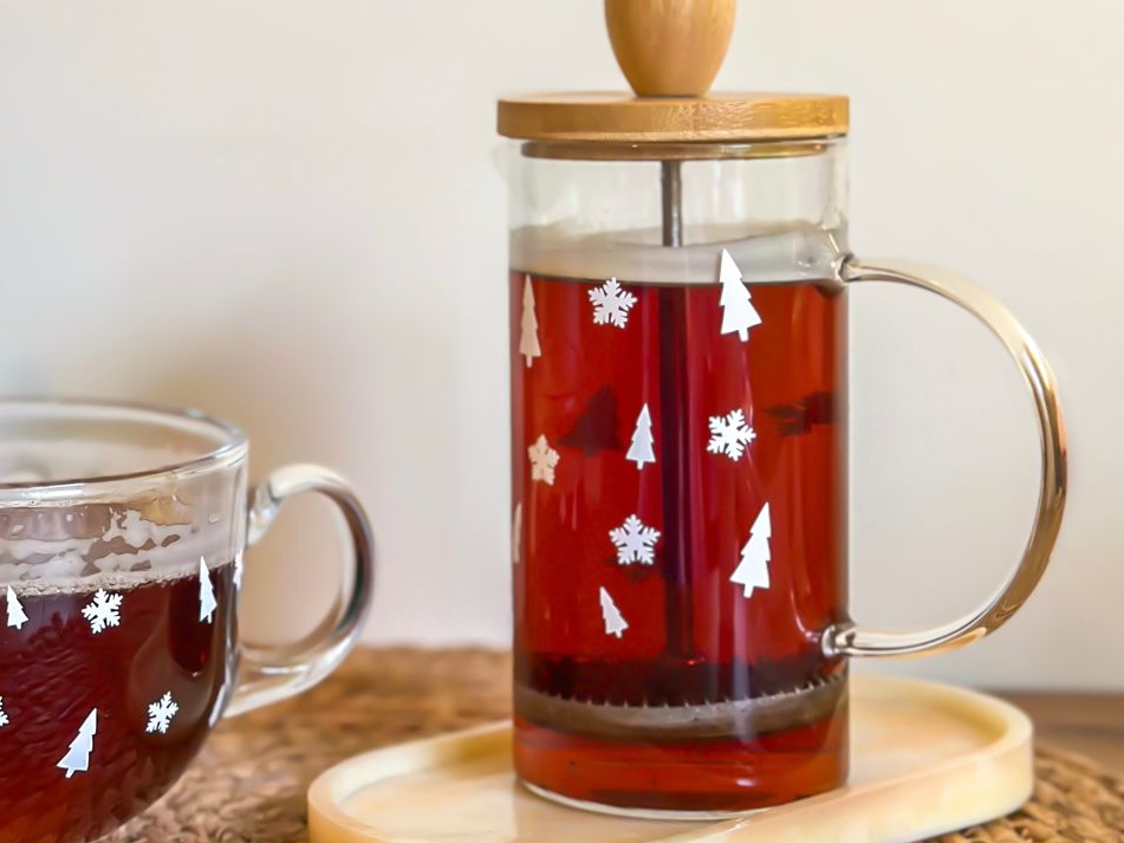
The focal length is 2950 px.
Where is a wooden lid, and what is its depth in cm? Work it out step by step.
Pixel: (673, 78)
Opposite edges: (506, 97), (843, 93)
Size in the image = sqrt((843 - 506)**2 + (97 - 93)**2) = 337 px
Real size ~ 7.4 cm
Distance = focal length * real size / size in the image = 2950 * 7.4 / 337 = 64.8 cm
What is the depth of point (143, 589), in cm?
64.9
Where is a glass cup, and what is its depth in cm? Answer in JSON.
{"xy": [4, 617], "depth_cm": 63.5}
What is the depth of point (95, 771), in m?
0.648
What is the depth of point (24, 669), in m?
0.636
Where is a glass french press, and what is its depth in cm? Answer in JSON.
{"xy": [697, 425], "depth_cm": 65.1}
